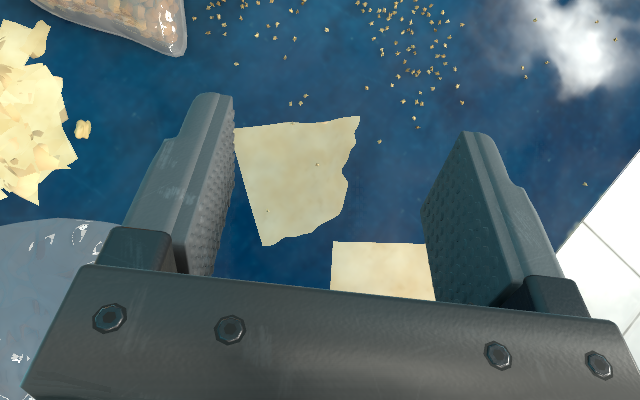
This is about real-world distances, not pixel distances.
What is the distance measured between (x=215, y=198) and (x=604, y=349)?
0.087m

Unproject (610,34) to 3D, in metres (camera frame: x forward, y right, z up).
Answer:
(0.222, 0.161, 0.092)

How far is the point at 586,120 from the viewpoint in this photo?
21.9 centimetres

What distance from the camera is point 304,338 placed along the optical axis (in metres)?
0.062

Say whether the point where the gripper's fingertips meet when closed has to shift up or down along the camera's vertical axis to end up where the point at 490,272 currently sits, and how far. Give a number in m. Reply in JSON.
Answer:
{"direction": "down", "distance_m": 0.030}

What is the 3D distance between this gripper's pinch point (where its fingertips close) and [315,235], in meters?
0.078

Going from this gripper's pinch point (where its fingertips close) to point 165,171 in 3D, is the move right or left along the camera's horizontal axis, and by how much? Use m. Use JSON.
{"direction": "left", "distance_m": 0.040}

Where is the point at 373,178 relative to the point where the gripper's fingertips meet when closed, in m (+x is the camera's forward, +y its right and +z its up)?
(0.075, 0.022, -0.002)

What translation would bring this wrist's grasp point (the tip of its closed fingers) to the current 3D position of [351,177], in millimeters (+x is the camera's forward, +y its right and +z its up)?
(74, 10, -2)

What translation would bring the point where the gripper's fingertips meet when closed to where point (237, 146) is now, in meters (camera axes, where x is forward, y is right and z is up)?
(0.068, -0.047, 0.013)

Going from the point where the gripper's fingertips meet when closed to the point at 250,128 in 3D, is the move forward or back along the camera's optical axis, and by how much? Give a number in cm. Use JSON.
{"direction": "forward", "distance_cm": 6.9}

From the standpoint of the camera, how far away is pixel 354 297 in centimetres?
6.8

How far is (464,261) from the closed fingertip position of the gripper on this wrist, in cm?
5.0

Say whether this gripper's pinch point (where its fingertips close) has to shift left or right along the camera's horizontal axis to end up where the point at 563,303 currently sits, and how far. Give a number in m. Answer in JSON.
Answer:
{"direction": "right", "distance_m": 0.043}

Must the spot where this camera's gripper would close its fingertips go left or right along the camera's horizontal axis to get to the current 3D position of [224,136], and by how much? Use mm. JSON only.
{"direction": "left", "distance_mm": 31}

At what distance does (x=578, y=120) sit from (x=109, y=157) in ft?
0.801

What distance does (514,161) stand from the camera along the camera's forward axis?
0.703 feet

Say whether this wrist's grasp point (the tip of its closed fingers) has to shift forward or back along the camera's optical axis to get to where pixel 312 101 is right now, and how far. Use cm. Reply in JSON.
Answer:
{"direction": "forward", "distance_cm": 7.2}

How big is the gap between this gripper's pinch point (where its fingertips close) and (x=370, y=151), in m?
0.079

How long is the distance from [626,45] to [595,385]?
0.765 feet
